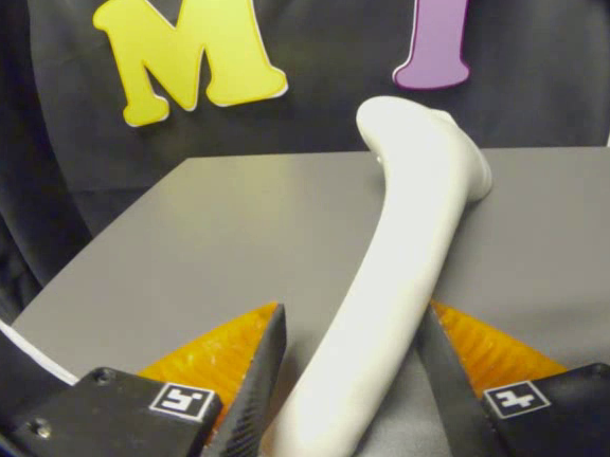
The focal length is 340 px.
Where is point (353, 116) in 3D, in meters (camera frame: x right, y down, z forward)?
(0.083, -0.227, 0.574)

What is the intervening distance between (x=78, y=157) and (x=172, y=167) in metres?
0.281

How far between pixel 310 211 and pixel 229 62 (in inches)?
16.34

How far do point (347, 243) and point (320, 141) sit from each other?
439 millimetres

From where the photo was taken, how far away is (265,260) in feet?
0.713

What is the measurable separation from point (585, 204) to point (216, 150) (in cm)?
60.7

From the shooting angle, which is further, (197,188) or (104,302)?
(197,188)

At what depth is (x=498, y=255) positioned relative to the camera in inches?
6.85

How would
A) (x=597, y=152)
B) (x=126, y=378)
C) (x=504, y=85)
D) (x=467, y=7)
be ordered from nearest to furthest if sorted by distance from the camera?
(x=126, y=378), (x=597, y=152), (x=467, y=7), (x=504, y=85)

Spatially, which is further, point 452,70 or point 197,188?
point 452,70

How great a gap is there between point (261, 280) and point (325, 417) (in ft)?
0.385

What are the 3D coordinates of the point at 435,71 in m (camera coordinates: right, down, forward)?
(0.222, -0.308, 0.498)

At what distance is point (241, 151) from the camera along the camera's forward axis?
63.3 centimetres

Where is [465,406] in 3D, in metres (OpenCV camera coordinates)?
(0.044, 0.065, 0.081)

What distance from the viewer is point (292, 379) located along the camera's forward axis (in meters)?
0.140

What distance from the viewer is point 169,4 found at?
17.04 inches

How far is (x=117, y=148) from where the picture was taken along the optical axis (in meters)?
0.654

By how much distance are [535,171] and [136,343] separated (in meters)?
0.327

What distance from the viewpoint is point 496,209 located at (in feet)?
0.683

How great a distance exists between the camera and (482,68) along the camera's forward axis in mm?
479

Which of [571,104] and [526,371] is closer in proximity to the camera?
[526,371]

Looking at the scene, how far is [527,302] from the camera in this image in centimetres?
14.1

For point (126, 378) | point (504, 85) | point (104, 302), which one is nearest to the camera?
point (126, 378)
